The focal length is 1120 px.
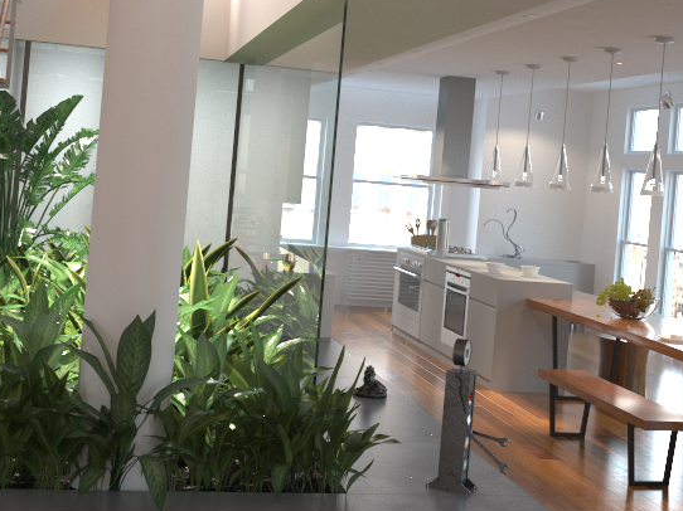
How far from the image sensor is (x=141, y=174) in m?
3.85

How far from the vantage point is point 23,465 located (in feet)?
13.5

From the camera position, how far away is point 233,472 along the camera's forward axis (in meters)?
4.34

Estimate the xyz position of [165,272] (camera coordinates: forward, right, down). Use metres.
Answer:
(3.93, -0.61, 0.06)

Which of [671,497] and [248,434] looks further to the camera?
[671,497]

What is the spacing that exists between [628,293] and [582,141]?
19.2 ft

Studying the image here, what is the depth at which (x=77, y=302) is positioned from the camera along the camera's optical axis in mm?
5873

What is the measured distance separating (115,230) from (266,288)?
2478 millimetres

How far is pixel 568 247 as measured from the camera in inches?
514

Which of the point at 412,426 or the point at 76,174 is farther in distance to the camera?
the point at 76,174

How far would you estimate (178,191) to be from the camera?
3932 mm

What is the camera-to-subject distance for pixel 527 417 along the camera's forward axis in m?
7.51

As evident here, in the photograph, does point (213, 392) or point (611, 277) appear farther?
point (611, 277)

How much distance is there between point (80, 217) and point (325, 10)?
3547 mm

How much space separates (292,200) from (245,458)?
191cm

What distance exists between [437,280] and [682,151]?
310cm

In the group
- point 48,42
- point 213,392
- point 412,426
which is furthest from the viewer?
point 48,42

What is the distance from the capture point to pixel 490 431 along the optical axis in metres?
7.00

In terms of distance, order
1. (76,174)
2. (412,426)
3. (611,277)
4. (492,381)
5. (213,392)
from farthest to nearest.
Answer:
(611,277)
(492,381)
(76,174)
(412,426)
(213,392)

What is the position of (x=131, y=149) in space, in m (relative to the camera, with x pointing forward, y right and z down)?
(3.84, -0.72, -0.37)

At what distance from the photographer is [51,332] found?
401cm

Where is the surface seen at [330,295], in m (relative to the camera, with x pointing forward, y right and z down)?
(7.83, -0.07, 0.27)

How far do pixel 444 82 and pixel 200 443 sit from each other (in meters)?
7.09
